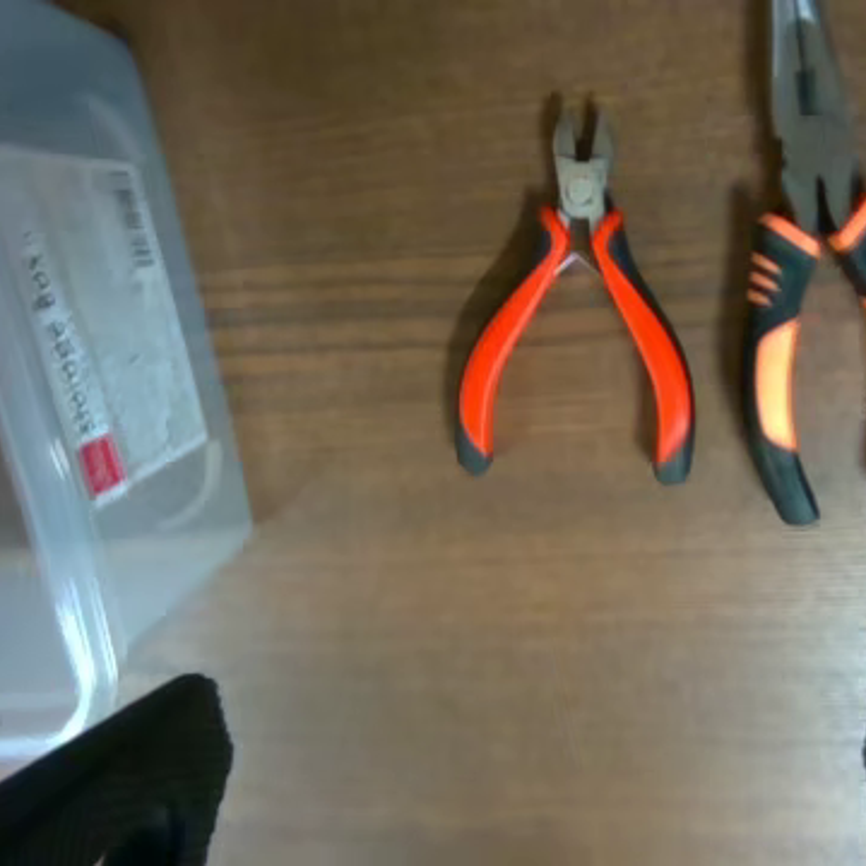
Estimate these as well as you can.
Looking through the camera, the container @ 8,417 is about sixteen centimetres away.
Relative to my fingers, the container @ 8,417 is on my left.
